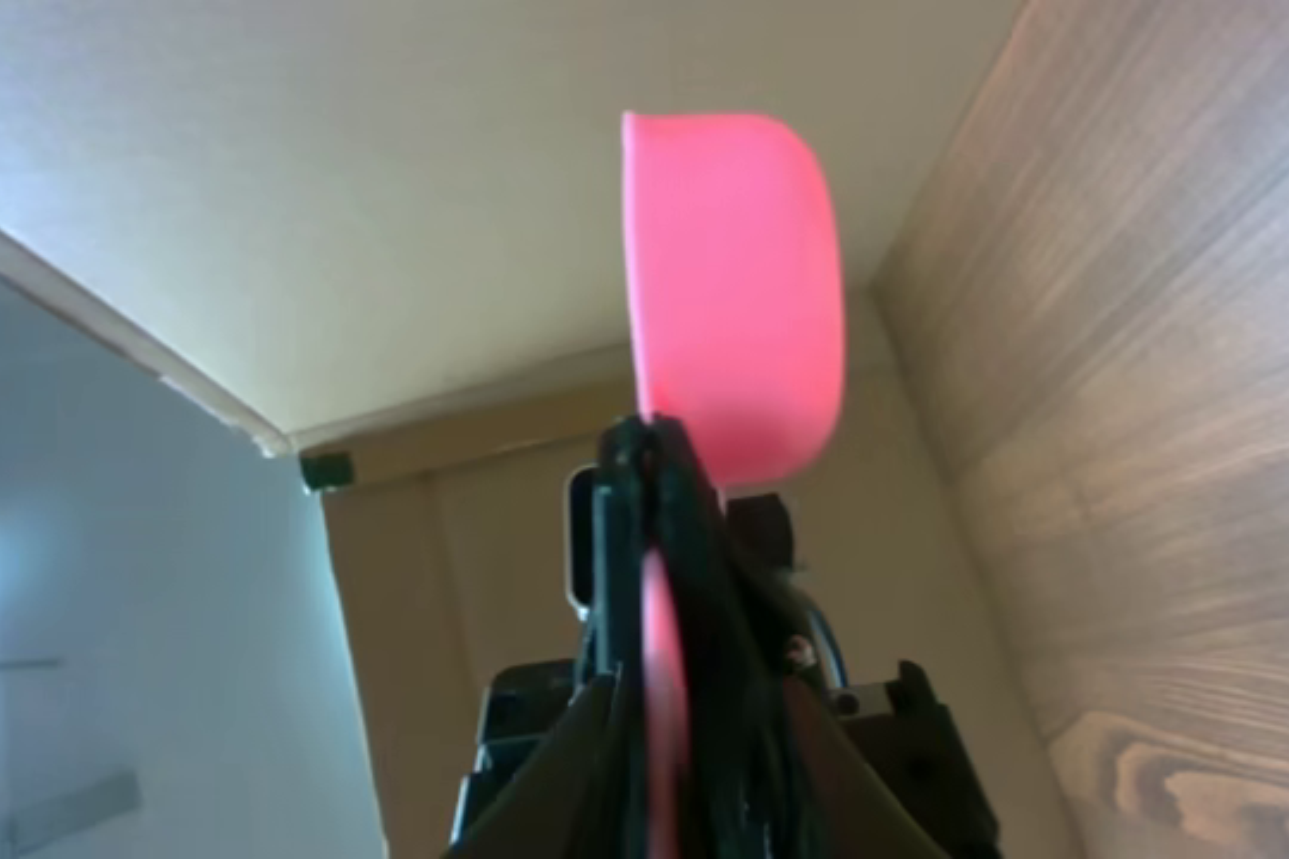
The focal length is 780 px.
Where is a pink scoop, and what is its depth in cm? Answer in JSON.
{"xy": [736, 299], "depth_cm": 12.3}
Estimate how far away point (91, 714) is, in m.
1.994
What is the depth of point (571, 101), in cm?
54.6
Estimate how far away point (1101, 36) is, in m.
0.520
